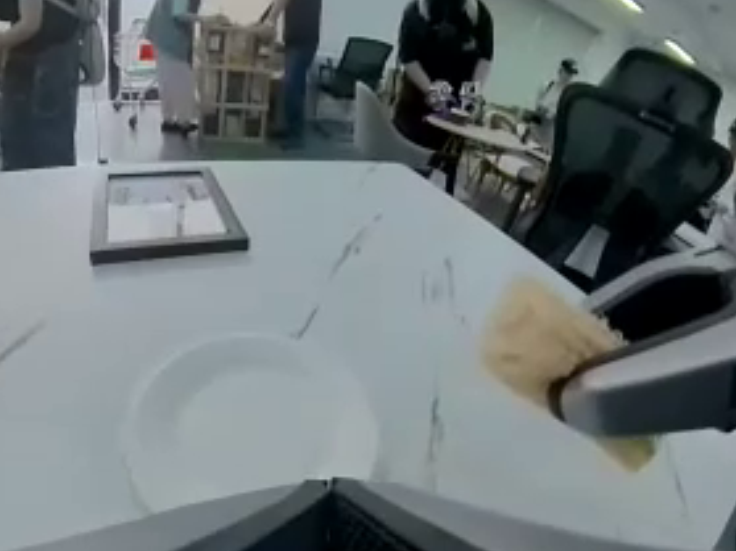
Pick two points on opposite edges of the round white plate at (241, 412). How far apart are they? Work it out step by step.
True size ≈ 15.8 cm
Opposite edges: (122, 435), (361, 395)
Size in the image = √((361 - 122)² + (435 - 395)²) = 242 px
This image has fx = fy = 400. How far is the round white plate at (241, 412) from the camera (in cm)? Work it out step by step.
Depth = focal length · true size / size in the image = 400 · 15.8 / 242 = 26.1 cm
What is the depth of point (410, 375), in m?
0.303
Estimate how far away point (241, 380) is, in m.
0.267
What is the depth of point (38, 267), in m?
0.319
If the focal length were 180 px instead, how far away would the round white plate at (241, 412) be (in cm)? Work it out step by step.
Depth = focal length · true size / size in the image = 180 · 15.8 / 242 = 11.8 cm
